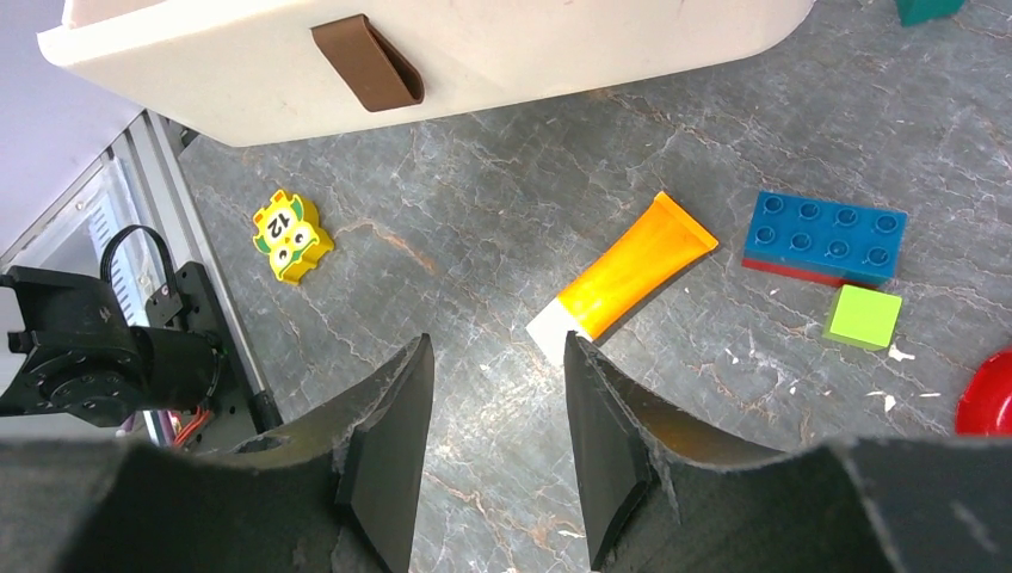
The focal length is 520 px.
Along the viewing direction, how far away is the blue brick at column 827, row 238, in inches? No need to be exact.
10
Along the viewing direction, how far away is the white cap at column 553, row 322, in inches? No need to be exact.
12
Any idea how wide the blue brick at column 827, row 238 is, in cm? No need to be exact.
3
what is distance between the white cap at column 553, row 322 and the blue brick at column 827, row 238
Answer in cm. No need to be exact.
15
